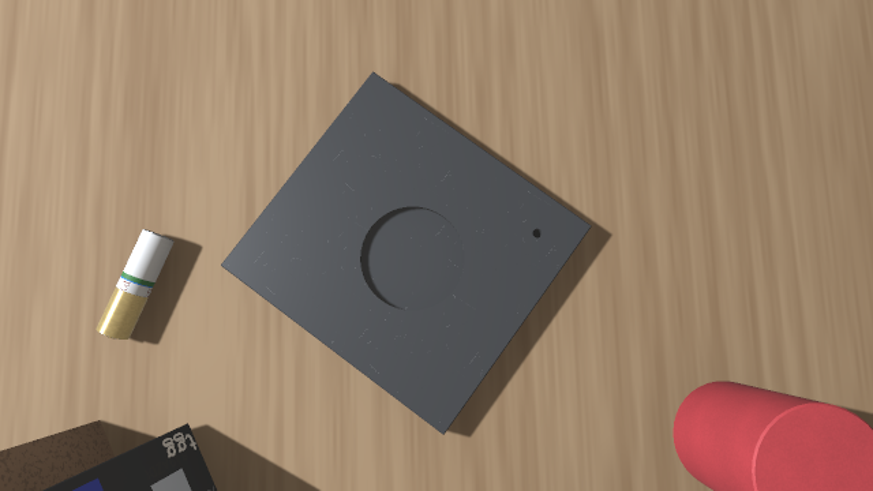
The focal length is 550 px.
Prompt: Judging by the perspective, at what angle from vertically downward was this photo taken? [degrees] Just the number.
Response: 7

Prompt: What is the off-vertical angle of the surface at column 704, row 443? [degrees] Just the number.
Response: 0

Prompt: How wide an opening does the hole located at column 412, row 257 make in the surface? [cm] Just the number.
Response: 4.8

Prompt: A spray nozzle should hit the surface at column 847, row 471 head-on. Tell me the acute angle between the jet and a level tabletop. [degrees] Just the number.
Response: 90

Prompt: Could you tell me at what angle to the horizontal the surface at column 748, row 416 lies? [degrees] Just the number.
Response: 90

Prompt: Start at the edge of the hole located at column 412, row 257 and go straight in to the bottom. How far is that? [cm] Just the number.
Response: 0.3

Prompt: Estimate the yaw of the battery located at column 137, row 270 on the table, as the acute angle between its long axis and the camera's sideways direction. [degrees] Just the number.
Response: 68

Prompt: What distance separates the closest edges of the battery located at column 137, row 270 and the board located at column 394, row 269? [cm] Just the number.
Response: 2.7

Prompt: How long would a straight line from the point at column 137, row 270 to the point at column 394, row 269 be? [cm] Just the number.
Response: 11.7

